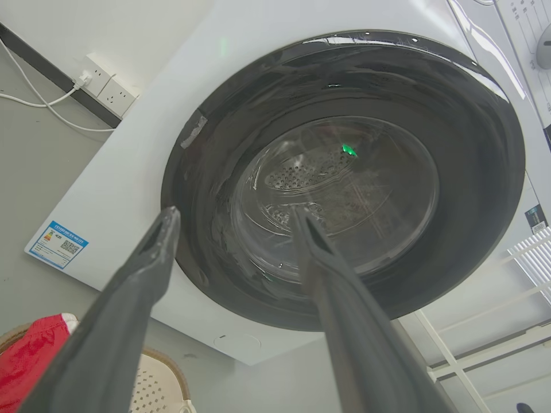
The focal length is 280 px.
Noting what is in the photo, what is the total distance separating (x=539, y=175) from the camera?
0.493 metres

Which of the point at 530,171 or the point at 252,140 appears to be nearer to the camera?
the point at 252,140

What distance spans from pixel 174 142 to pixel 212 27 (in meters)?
0.145

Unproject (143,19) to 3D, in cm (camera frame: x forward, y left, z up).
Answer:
(76.6, 39.0, 55.9)

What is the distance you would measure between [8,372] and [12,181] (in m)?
0.457

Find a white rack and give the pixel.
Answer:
(507, 339)

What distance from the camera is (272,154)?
1.298ft

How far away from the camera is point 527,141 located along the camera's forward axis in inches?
17.29

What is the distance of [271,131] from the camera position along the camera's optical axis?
0.347 meters

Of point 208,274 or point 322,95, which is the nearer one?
point 322,95

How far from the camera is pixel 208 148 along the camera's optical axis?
1.104ft

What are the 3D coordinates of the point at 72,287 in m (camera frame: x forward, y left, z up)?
(0.526, 0.412, -0.166)

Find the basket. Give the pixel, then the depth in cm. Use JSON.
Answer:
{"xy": [156, 378], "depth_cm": 45.1}

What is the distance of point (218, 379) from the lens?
67.7 centimetres

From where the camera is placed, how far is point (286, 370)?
88.7cm

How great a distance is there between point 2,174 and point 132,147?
44.2 centimetres

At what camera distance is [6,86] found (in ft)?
2.210

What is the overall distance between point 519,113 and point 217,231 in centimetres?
45.6
